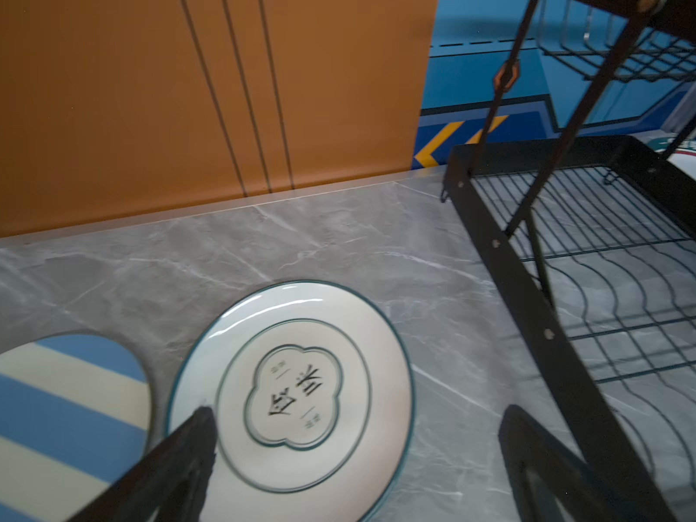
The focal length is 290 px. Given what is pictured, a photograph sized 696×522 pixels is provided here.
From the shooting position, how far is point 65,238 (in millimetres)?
380

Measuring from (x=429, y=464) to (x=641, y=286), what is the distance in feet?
1.041

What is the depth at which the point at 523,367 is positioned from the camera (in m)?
0.270

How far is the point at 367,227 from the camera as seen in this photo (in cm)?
38.5

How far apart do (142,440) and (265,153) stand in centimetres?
32.8

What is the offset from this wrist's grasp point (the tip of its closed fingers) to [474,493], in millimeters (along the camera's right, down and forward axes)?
(90, 113, 120)

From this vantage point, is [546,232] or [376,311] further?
[546,232]

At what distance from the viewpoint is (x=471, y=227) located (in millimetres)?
343

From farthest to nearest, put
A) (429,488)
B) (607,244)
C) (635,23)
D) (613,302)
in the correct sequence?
(607,244), (613,302), (429,488), (635,23)

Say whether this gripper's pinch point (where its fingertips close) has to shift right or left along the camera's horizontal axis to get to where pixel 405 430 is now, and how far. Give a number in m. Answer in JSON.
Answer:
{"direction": "right", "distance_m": 0.040}

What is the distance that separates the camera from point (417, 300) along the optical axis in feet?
1.038

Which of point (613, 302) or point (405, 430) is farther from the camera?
point (613, 302)

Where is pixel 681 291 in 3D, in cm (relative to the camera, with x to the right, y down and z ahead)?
(38.5, 3.3, 31.9)

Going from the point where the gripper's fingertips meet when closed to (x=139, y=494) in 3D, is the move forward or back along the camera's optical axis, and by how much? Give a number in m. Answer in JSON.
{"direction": "back", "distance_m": 0.032}

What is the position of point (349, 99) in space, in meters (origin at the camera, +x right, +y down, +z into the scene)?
(0.003, -0.203, 0.388)

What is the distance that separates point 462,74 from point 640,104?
422mm

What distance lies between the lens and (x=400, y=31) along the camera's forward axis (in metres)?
0.346

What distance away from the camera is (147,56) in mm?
310

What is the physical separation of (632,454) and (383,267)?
241 millimetres

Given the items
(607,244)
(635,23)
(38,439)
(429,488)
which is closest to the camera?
(635,23)

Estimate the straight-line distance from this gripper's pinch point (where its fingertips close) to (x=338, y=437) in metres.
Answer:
0.166

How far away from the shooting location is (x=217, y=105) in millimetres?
358

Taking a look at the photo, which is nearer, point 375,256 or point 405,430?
point 405,430

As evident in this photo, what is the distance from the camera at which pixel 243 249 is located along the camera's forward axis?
0.366 metres

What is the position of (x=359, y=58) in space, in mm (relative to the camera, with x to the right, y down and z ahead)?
(15, -234, 356)

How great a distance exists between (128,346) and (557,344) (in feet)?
1.260

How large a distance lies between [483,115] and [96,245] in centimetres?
56.9
